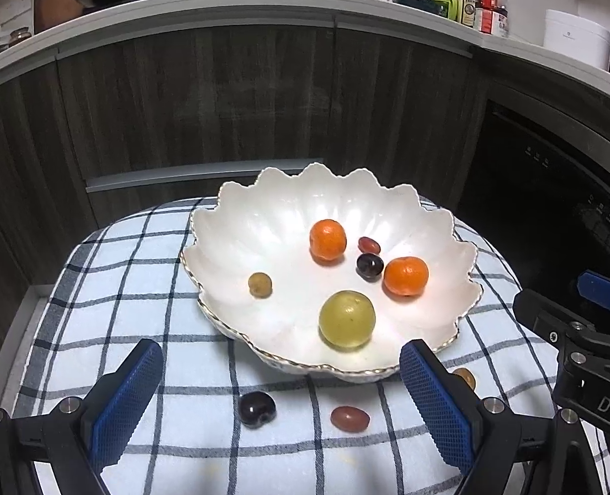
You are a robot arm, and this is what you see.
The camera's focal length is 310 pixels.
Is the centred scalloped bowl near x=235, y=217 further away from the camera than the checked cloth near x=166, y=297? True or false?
true
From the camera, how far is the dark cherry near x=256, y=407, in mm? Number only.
193
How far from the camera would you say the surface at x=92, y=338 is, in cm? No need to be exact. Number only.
23
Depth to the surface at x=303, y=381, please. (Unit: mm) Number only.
233
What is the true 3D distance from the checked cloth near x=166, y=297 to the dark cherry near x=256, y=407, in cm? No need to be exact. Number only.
15
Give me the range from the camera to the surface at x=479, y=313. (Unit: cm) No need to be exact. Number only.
30
